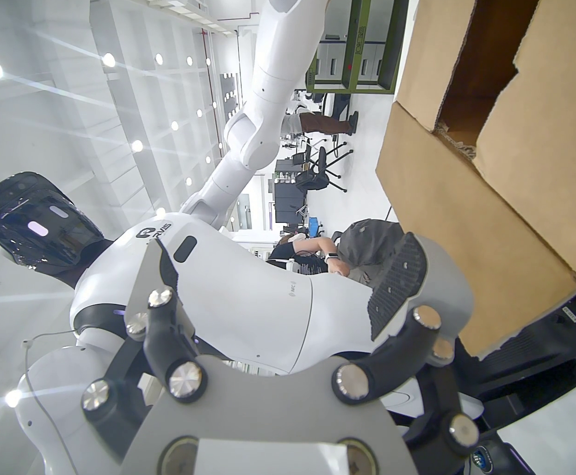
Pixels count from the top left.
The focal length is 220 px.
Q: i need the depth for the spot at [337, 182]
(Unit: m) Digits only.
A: 3.53
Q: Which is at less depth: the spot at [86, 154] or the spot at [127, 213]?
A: spot at [86, 154]
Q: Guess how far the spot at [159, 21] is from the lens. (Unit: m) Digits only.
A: 4.02
